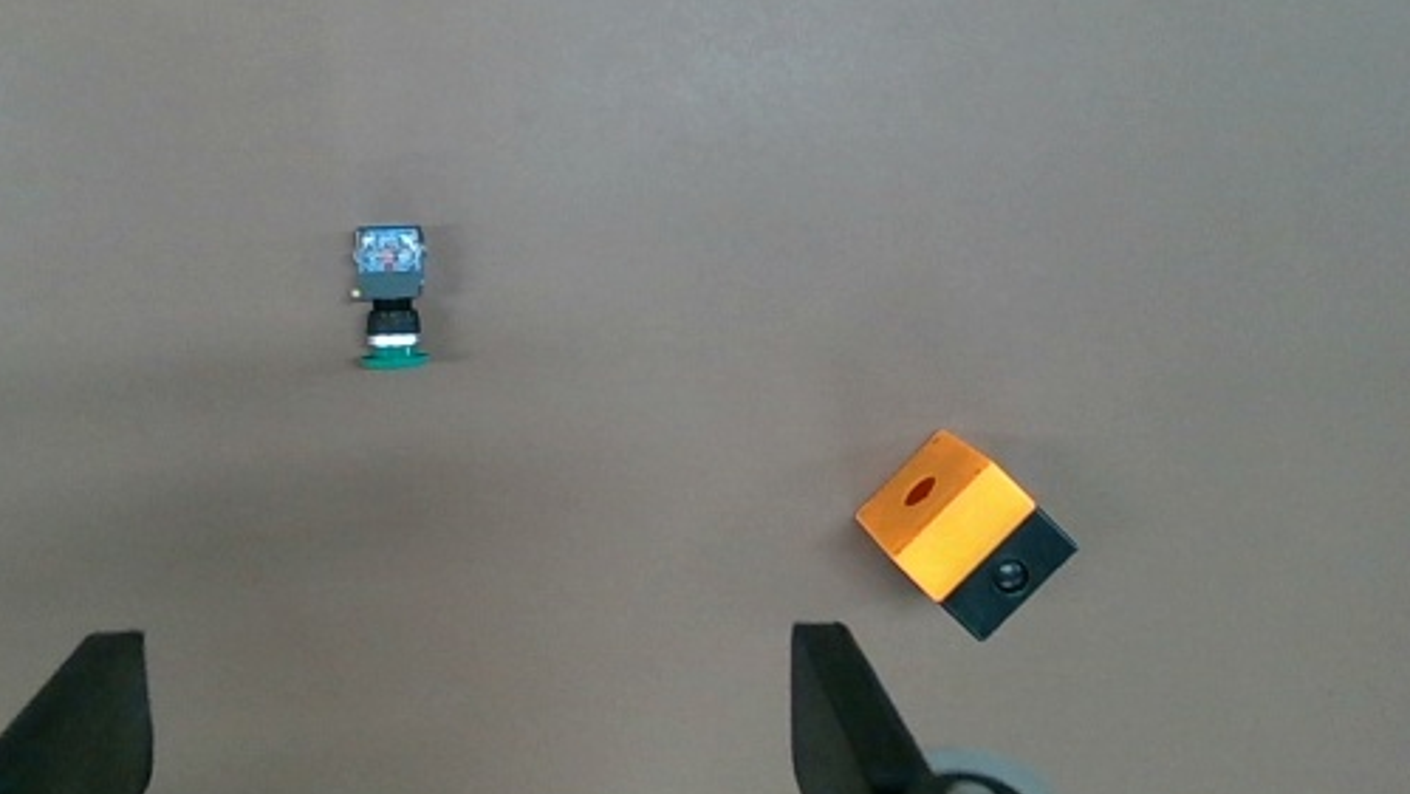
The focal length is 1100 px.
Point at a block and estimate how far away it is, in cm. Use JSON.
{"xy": [962, 526], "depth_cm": 55.1}
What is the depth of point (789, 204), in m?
0.615
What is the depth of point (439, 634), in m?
0.635
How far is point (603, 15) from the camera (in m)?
0.608
